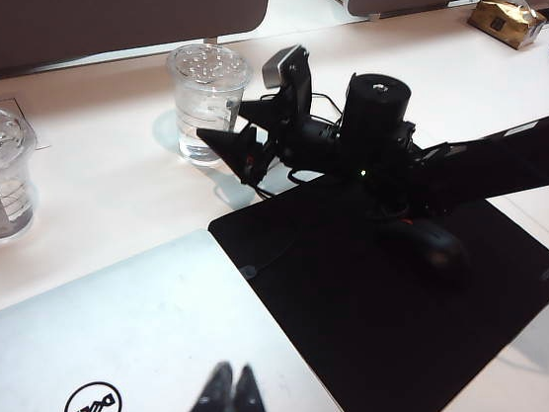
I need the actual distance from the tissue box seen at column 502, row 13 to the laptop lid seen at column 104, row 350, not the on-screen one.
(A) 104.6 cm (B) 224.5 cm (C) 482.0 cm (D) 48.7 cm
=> (A) 104.6 cm
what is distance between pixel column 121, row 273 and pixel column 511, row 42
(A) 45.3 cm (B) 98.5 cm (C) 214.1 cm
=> (B) 98.5 cm
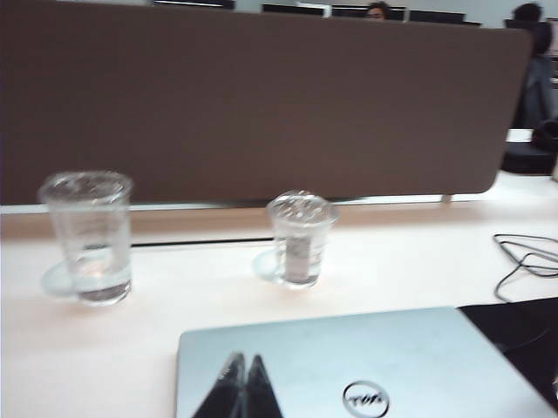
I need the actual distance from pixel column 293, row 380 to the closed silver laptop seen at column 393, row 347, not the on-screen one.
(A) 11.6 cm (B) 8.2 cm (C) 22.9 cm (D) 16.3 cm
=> (A) 11.6 cm
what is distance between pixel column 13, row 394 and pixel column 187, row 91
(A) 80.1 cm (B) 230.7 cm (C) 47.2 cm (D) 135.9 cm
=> (C) 47.2 cm
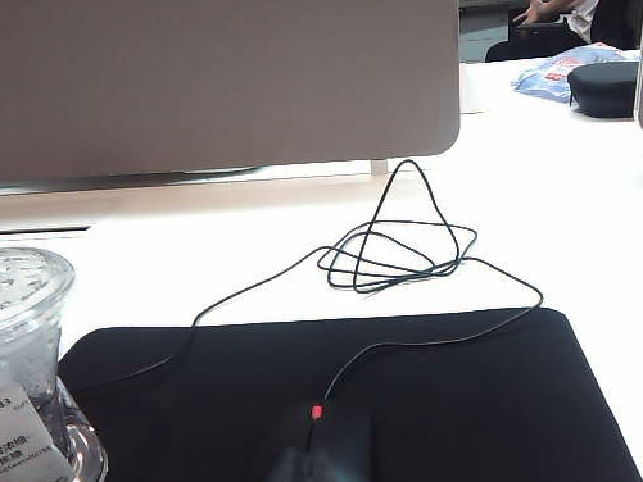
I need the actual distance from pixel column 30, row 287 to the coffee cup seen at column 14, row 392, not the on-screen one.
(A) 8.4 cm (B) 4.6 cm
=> (B) 4.6 cm
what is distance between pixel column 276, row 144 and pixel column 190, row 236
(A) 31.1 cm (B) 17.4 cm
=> (B) 17.4 cm
